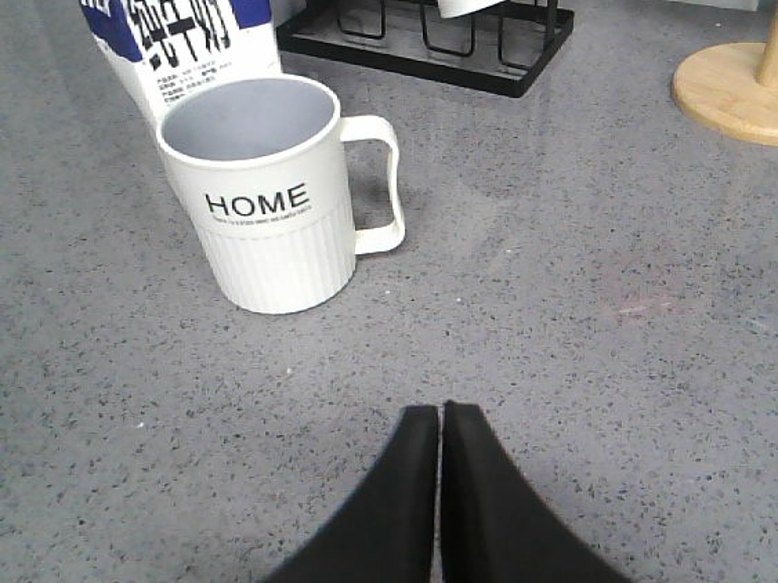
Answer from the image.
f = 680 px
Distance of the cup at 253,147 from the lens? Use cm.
36.4
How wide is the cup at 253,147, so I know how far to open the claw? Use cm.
10.4
